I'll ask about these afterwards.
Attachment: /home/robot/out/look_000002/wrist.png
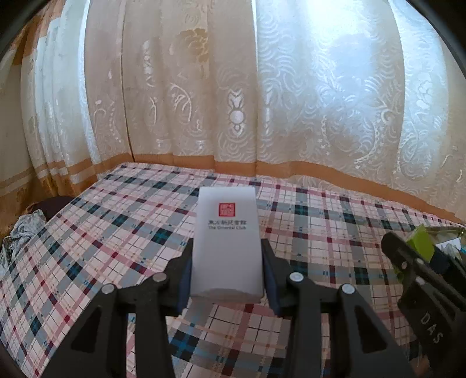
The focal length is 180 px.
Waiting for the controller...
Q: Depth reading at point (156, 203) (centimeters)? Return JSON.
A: {"estimate_cm": 27.0}
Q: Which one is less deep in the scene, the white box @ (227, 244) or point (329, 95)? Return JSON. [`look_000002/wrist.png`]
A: {"estimate": "white box @ (227, 244)"}
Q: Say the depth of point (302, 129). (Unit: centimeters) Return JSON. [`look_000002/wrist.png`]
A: {"estimate_cm": 27.8}
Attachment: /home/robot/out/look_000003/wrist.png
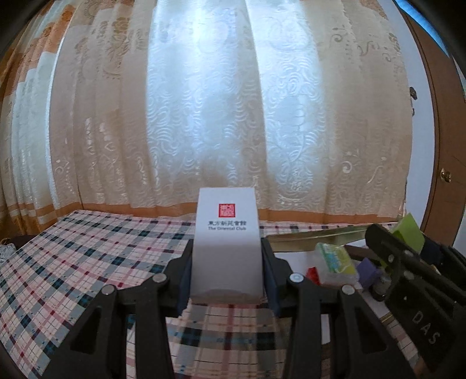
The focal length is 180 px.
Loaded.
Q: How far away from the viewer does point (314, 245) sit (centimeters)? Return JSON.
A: {"estimate_cm": 29.0}
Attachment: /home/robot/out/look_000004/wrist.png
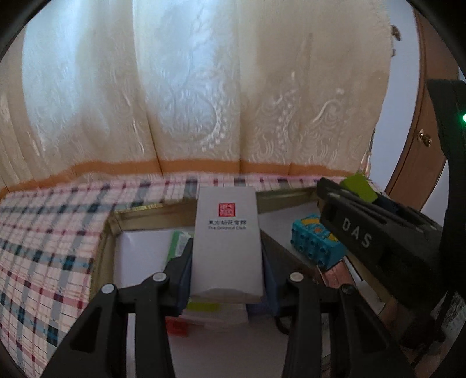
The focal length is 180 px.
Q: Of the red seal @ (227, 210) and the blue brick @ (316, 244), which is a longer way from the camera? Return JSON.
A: {"estimate": "blue brick"}
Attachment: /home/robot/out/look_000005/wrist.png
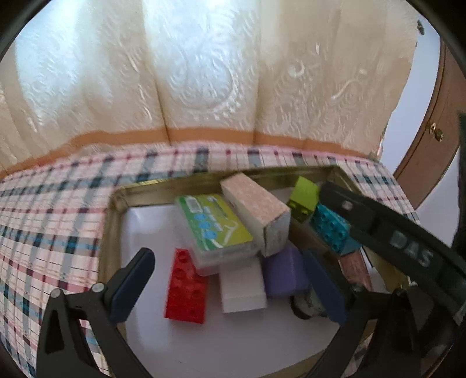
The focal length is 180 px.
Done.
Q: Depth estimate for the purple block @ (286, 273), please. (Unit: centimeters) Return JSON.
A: {"estimate_cm": 12.8}
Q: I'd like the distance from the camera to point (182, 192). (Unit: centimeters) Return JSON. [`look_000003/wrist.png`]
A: {"estimate_cm": 43.1}
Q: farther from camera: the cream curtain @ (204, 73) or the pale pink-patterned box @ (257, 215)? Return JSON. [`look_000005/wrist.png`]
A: {"estimate": "cream curtain"}
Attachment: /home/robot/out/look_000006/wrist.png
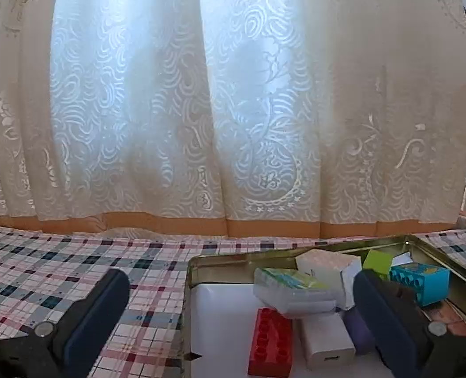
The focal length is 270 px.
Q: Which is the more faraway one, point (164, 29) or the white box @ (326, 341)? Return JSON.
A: {"estimate": "point (164, 29)"}
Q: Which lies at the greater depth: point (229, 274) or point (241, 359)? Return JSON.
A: {"estimate": "point (229, 274)"}
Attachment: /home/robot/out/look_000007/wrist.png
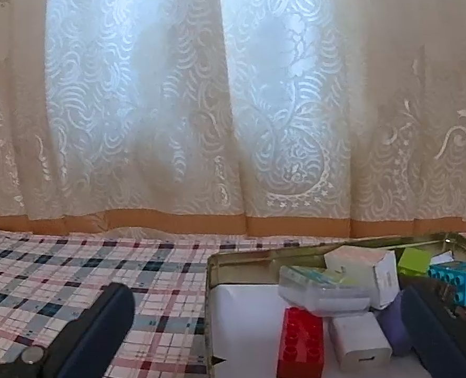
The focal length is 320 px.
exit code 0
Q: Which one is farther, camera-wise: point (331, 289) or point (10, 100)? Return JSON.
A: {"estimate": "point (10, 100)"}
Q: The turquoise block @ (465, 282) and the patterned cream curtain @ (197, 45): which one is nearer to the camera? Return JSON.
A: {"estimate": "turquoise block"}
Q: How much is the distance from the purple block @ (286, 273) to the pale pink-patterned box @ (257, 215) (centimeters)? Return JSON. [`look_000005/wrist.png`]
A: {"estimate_cm": 5.3}
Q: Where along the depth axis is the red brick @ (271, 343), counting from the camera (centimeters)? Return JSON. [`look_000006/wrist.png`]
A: {"estimate_cm": 18.1}
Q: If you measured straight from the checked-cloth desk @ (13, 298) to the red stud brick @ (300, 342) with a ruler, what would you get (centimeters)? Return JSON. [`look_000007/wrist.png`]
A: {"estimate_cm": 31.1}
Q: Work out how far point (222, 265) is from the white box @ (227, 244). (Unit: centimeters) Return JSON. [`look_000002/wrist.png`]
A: {"estimate_cm": 1.3}
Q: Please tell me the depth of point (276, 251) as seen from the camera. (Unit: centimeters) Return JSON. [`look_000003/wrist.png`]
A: {"estimate_cm": 28.5}
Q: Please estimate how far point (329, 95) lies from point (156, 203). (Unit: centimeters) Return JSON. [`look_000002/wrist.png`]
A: {"estimate_cm": 34.7}
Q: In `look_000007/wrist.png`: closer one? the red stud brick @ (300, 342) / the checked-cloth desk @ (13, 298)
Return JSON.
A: {"estimate": "red stud brick"}
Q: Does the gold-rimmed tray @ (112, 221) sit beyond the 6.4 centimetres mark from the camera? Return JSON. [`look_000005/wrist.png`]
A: {"estimate": true}
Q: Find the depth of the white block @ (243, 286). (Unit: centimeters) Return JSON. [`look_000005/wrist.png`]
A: {"estimate_cm": 13.2}
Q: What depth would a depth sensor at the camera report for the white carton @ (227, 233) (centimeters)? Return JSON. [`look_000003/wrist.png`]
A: {"estimate_cm": 10.7}
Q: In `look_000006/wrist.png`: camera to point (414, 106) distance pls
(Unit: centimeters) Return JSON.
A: {"estimate_cm": 33.5}
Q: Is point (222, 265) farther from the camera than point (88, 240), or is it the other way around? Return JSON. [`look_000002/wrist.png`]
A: {"estimate": "point (88, 240)"}
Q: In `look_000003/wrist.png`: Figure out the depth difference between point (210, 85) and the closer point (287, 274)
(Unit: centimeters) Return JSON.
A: {"estimate_cm": 26.5}
